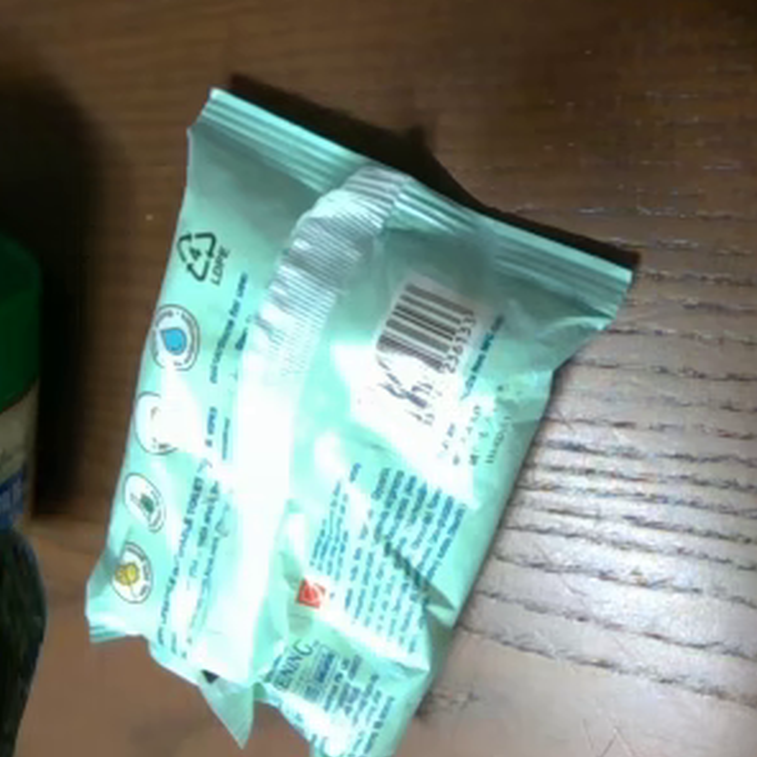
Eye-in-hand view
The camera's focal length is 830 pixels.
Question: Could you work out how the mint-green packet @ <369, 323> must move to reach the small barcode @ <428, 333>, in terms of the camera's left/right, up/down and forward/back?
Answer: Right 0.4in; down 0.1in; back 0.1in

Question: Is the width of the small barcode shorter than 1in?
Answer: Yes

